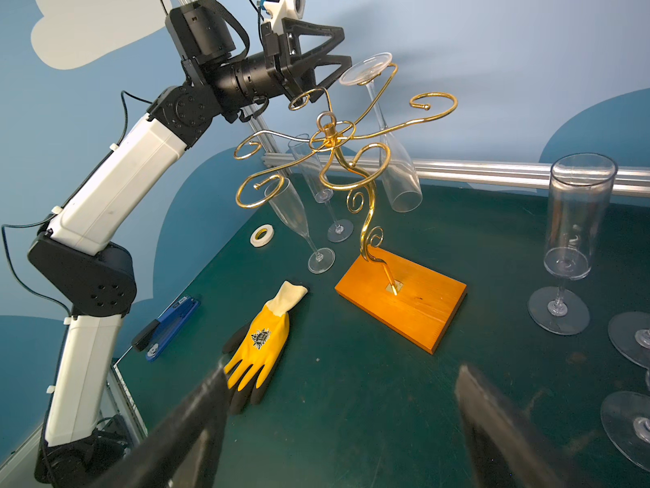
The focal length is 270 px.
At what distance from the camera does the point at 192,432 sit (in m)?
0.078

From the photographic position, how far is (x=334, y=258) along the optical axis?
0.639 meters

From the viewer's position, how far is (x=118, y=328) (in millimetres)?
446

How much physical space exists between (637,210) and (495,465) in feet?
1.956

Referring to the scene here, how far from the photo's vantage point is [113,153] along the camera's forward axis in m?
0.373

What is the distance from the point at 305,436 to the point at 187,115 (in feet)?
1.529

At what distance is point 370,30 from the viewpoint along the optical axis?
0.505 meters

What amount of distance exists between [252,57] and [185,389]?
0.585m

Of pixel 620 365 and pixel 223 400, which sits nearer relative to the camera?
pixel 223 400

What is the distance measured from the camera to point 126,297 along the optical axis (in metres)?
0.420

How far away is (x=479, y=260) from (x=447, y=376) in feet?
0.672

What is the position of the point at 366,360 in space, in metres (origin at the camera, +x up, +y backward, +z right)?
(-0.178, -0.464, 0.070)

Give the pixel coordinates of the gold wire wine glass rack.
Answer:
(328,131)

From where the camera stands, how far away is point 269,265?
0.726m

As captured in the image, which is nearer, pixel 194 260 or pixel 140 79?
pixel 140 79

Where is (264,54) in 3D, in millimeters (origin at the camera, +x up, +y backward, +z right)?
(239, -359, -81)

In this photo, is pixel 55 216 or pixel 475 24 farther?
pixel 475 24

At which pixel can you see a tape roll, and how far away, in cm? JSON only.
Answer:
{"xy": [262, 234], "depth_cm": 83.0}

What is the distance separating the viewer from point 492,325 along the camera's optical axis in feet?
1.366
